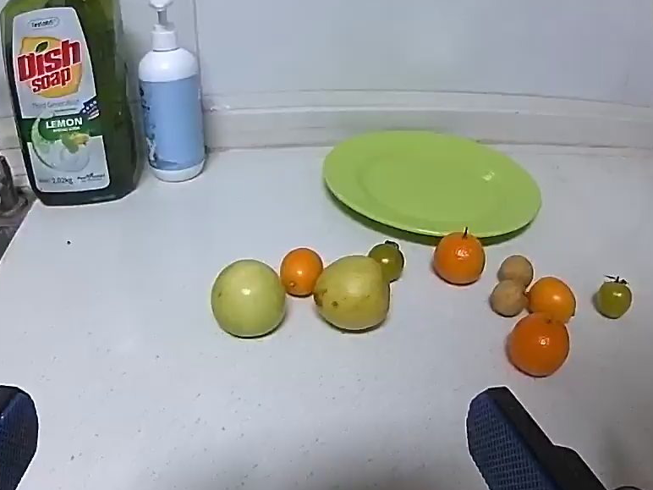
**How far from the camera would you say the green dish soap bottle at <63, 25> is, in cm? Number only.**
40.2

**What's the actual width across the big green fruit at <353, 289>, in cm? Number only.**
4.9

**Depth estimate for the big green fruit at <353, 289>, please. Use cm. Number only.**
32.2

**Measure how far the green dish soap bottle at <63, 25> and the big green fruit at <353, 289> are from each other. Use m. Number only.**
0.325

